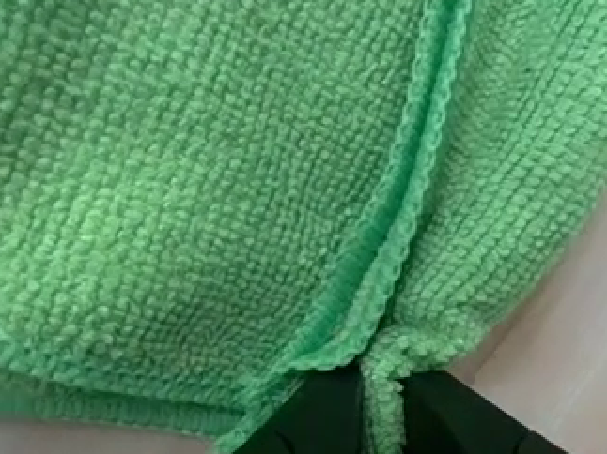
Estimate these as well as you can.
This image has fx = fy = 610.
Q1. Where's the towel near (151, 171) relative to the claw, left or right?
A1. left

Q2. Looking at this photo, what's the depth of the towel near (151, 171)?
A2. 8.8cm

